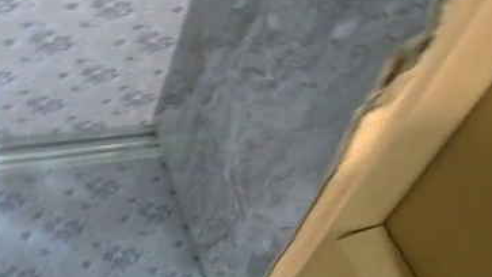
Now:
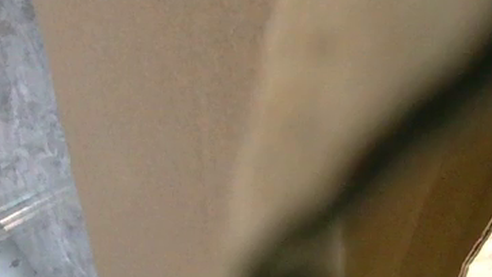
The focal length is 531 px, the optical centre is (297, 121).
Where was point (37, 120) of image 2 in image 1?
[272, 46]
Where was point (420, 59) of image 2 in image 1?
out of view
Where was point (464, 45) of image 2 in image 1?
out of view
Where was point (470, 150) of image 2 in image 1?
out of view
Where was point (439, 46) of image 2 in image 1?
out of view
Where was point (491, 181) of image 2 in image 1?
out of view
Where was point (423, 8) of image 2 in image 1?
out of view
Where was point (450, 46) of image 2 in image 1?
out of view
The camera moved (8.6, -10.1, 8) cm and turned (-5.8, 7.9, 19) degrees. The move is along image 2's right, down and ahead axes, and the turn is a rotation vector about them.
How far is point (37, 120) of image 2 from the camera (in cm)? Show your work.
In image 1: (272, 46)
Lens distortion: small
Without the rotation = (272, 46) rotated by (5.8, -7.9, -19) degrees = (165, 14)
Parallax in x = 165 - 37 = 128 px
Pixels from centre = 165 - 297 = -132 px
Depth = (focal length * move right - pixels from centre * move ahead) / parallax = (531 * 8.6 - (-132) * 8) / 128 = (4566.6 - (-1056)) / 128 = 5622.6 / 128 = 43.9 cm
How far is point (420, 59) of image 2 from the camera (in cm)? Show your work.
In image 1: out of view, so can't triangulate
Depth by eye ≈ 14.0 cm
